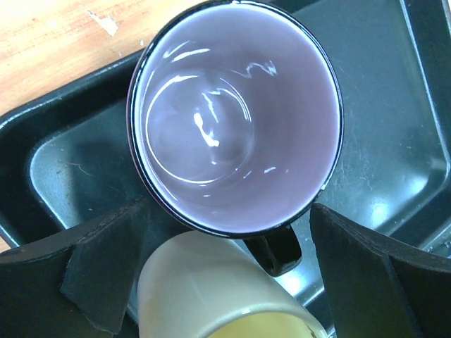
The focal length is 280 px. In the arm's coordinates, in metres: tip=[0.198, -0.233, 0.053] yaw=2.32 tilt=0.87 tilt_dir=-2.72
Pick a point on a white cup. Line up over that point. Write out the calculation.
White cup: at (202, 289)
Going straight down, the gripper lands at: (228, 205)
Gap right in the picture ≈ -0.019 m
Gap up in the picture ≈ -0.034 m
Picture right, in the arm's axes = (cos(yaw), sin(yaw)) = (cos(2.32), sin(2.32)) = (-0.681, 0.732)
Picture up, in the arm's axes = (-sin(yaw), cos(yaw)) = (-0.732, -0.681)
Move = gap right · picture right + gap up · picture up = -0.019 · (-0.681, 0.732) + (-0.034) · (-0.732, -0.681) = (0.038, 0.009) m
Goal = tip + move = (0.198, -0.233) + (0.038, 0.009) = (0.236, -0.224) m
Length of the move = √(0.038² + 0.009²) = 0.039 m
Lined up before the move (within 0.02 m)? 0.039 ≥ 0.02, so no
